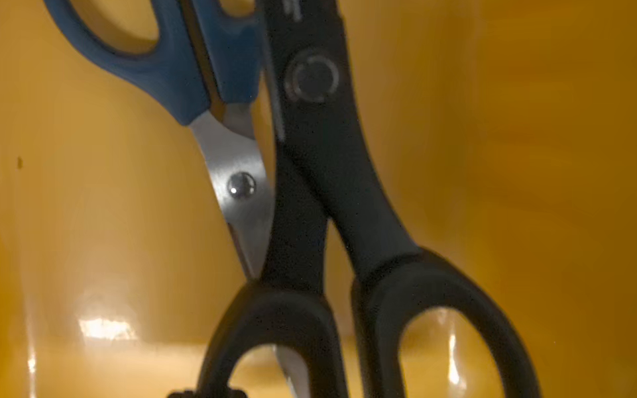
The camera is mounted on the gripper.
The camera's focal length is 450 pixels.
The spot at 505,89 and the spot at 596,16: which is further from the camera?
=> My answer is the spot at 505,89.
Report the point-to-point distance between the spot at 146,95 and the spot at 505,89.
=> Straight line: 0.091 m.
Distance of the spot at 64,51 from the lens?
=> About 0.104 m from the camera.
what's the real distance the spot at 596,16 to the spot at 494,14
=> roughly 0.027 m
